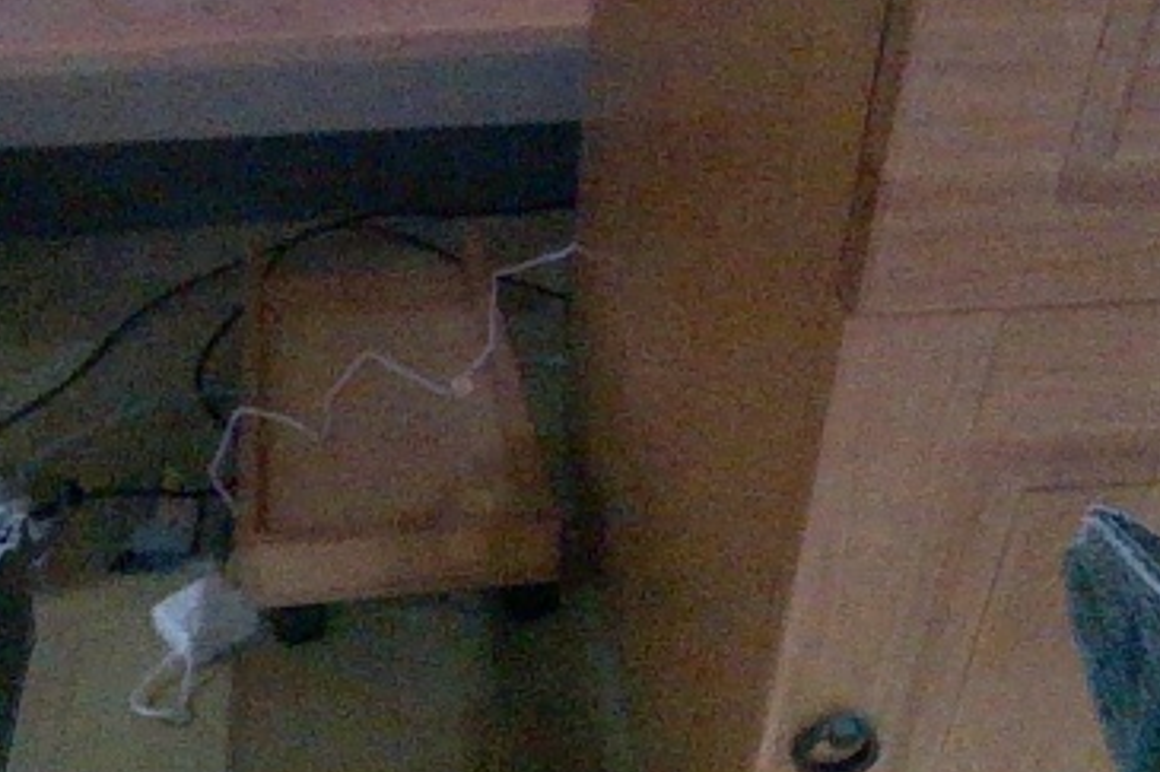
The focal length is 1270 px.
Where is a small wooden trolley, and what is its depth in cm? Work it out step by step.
Position in the image: (389, 420)
Edges: (240, 421), (529, 398)
Size in the image = √((529 - 240)² + (421 - 398)²) = 290 px
True size ≈ 26.5 cm
Distance = focal length · true size / size in the image = 1270 · 26.5 / 290 = 116.1 cm
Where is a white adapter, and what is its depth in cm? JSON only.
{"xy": [192, 627], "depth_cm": 101.6}
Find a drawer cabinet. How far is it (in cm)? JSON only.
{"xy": [1136, 293], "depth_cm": 45.3}
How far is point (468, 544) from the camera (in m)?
1.009
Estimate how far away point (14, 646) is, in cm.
9.7
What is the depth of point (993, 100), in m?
0.403
